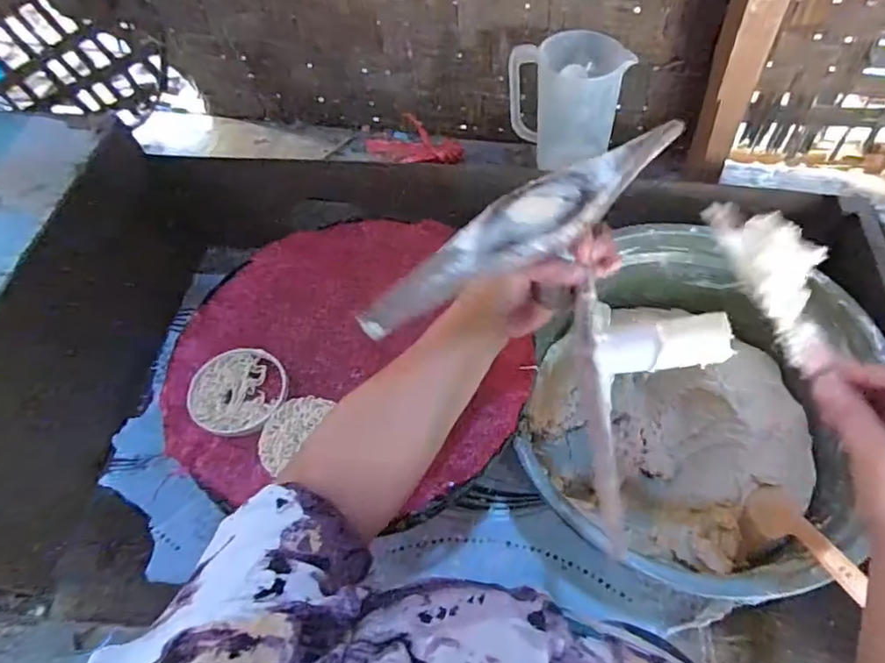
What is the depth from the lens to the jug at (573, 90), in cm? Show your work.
Opposite edges: (567, 30), (567, 165)
Real span across the line of sight: about 18.5 cm
Span in pixels = 165 - 30 = 135 px
Focal length: about 560 px
Distance from the camera = focal length * real span / span in pixels = 560 * 18.5 / 135 = 76.7 cm
